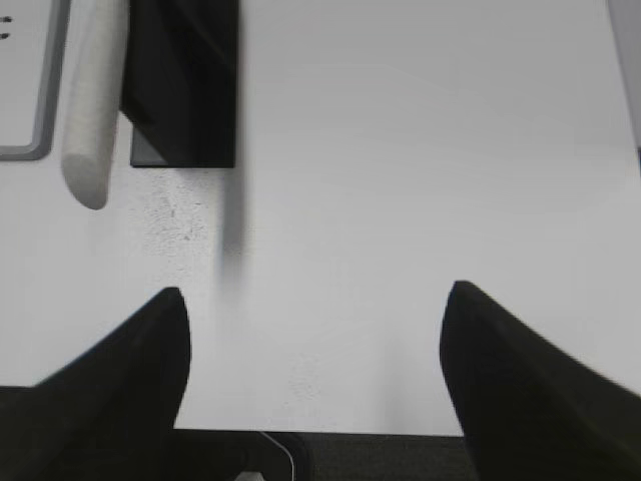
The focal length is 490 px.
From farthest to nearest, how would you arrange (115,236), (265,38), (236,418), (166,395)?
(265,38) > (115,236) > (236,418) > (166,395)

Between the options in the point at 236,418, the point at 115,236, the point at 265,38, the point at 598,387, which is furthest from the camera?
the point at 265,38

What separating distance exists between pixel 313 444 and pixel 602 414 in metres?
0.919

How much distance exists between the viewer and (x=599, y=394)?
0.074 metres

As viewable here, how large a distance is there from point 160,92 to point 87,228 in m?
0.125

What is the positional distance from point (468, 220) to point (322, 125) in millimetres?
130

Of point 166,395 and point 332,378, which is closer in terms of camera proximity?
point 166,395

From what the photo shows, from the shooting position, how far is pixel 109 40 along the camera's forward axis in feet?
0.795

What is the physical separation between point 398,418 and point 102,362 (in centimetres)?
27.8

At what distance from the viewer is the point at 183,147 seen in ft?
1.139

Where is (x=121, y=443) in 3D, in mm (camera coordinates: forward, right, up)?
(81, -33, -36)

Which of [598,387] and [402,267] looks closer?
[598,387]

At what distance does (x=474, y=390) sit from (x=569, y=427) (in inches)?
1.27

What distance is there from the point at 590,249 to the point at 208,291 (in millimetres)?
272

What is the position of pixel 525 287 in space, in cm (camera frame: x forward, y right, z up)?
(34.5, 14.2, -4.6)

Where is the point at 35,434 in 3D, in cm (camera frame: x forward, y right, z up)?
(6.6, -3.8, -2.8)

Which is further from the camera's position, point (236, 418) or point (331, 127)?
point (331, 127)

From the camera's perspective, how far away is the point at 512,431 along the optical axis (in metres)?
0.086

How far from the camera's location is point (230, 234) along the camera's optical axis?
1.171 ft

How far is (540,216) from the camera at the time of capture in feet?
1.171

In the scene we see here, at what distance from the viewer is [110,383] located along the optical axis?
0.079 meters

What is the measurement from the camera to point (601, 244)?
0.352 meters

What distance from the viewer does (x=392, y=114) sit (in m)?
0.377
